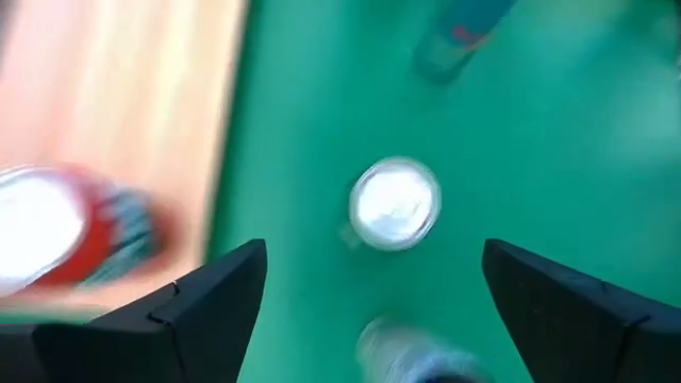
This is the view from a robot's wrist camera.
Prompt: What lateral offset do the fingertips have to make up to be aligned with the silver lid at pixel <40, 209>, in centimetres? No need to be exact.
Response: left: 15cm

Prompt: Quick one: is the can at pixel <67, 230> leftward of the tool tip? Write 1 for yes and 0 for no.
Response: 1

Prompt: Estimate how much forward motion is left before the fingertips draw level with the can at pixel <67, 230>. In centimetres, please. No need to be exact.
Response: 4cm

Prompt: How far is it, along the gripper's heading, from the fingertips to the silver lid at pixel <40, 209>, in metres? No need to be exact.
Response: 0.05m

